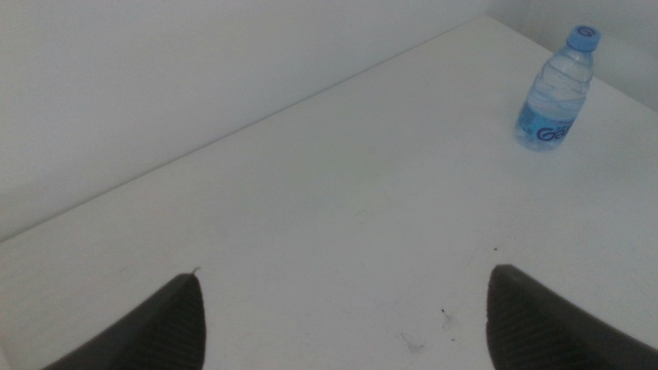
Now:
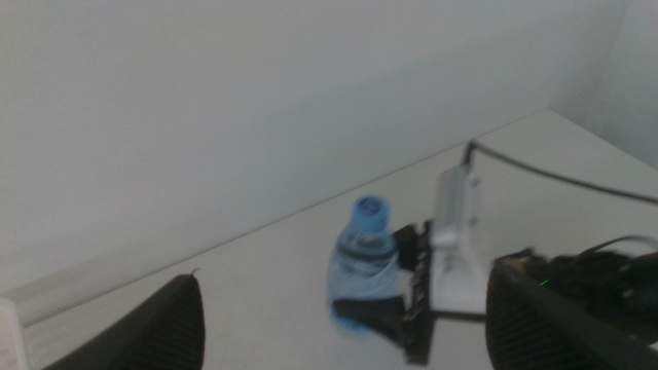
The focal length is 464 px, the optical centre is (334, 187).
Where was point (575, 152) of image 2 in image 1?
[511, 58]
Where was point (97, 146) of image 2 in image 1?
out of view
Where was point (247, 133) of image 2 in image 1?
[165, 45]
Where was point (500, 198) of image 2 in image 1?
[438, 108]
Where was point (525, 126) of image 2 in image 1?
[464, 34]
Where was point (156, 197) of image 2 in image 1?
[70, 121]
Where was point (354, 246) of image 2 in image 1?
moved
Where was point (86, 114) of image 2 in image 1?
out of view
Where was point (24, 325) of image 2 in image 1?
out of view
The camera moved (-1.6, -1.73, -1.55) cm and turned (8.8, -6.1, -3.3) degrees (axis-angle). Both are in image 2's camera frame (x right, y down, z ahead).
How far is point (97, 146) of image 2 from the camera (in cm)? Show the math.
Same point in image 1: out of view, so can't triangulate
Estimated depth ≈ 47.3 cm
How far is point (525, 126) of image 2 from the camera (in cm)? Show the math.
Same point in image 1: (464, 34)
Lens distortion: small
Corrected for the turn = (464, 34) rotated by (-8.8, 6.1, 3.3) degrees = (520, 115)
Disparity in y = 115 - 126 = -11 px
Pixels from centre = 115 - 187 = -72 px
Depth = (focal length * move down - pixels from centre * move ahead) / disparity = (464 * (-1.73) - (-72) * (-1.55)) / (-11) = (-802.72 - 111.6) / (-11) = -914.32 / (-11) = 83.1 cm
